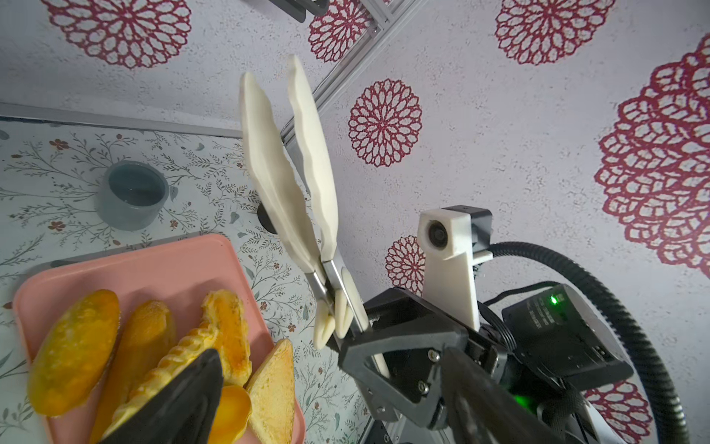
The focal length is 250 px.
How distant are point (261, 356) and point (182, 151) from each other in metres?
0.412

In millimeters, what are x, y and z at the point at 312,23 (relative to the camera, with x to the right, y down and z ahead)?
(-47, -382, 517)

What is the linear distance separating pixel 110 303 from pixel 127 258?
0.294 ft

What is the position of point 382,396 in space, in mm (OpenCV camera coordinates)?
(31, 107, 160)

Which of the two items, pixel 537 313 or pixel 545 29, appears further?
pixel 545 29

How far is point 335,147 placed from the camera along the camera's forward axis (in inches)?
30.15

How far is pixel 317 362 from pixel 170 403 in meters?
0.520

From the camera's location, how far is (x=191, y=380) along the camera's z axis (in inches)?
3.05

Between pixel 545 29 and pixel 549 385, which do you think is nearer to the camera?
pixel 549 385

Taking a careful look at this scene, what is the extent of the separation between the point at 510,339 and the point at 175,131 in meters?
0.643

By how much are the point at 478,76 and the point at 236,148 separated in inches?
22.99

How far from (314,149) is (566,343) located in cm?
22.4

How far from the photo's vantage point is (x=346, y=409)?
1.746 ft

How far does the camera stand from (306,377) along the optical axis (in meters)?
0.498

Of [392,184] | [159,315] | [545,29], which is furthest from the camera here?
[392,184]

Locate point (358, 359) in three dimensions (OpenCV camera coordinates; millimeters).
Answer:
(14, 79, 150)

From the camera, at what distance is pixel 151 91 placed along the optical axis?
474 mm

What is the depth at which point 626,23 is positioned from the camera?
16.65 inches

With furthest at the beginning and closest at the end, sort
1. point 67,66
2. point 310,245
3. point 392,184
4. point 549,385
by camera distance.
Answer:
point 392,184 → point 67,66 → point 549,385 → point 310,245

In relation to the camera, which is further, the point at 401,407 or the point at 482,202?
the point at 482,202

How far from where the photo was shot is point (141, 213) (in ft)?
1.162

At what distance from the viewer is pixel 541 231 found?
1.766 feet

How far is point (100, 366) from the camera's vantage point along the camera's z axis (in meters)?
0.269
